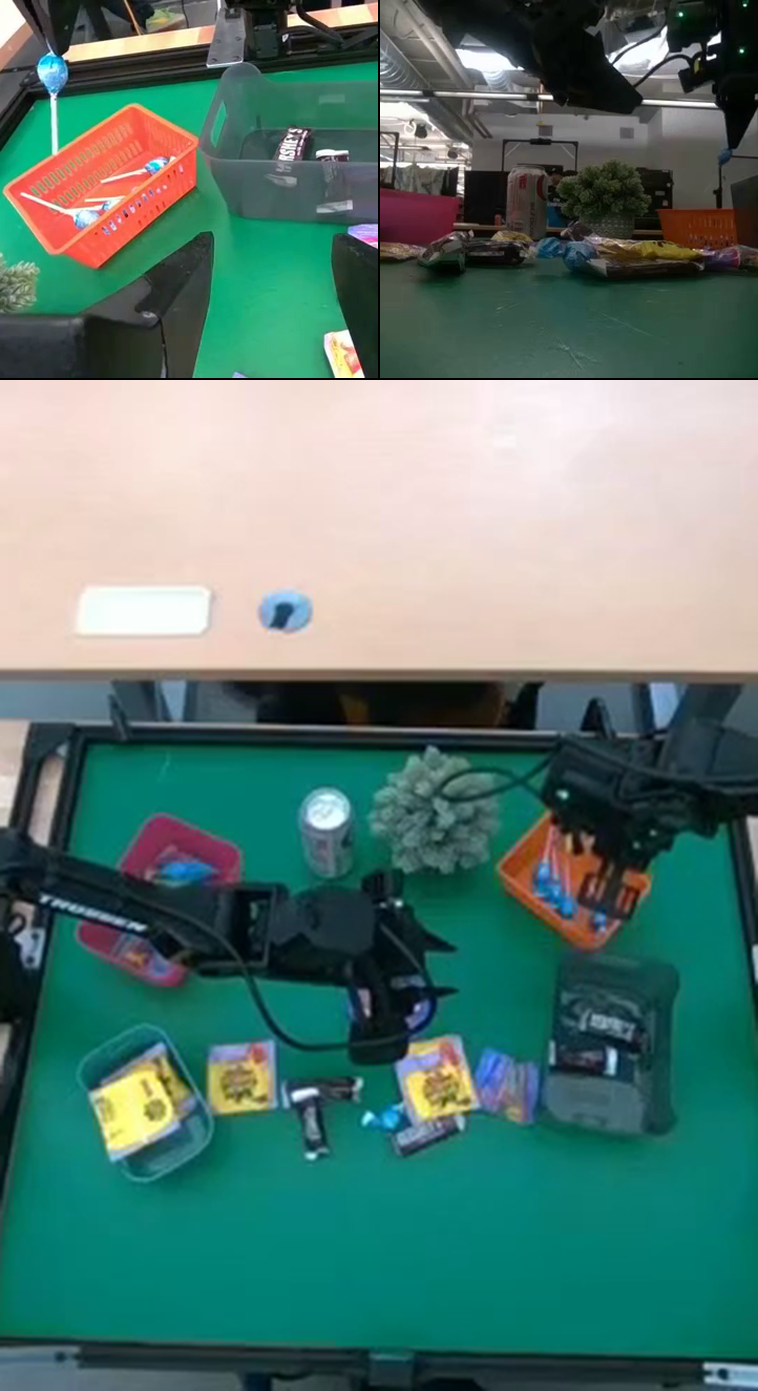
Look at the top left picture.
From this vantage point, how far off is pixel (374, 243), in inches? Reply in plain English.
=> The distance between the lens and pixel (374, 243) is 9.8 in.
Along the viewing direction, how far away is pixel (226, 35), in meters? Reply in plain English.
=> Pixel (226, 35) has a depth from the camera of 0.512 m.
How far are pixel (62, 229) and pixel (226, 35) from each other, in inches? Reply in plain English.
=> Taking depth into account, pixel (62, 229) and pixel (226, 35) are 14.4 in apart.
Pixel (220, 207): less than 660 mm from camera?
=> yes
